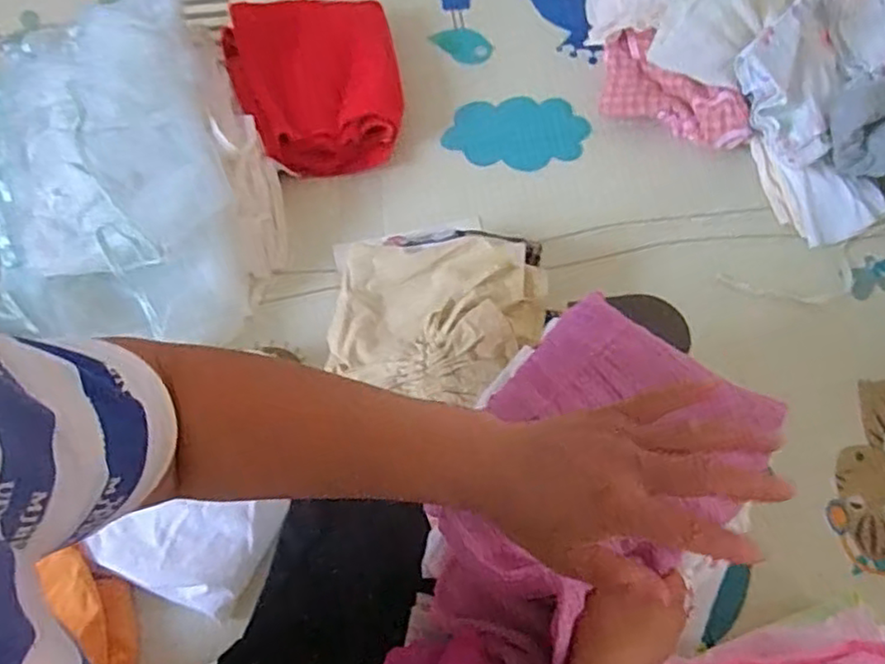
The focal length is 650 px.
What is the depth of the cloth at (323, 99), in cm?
72.8
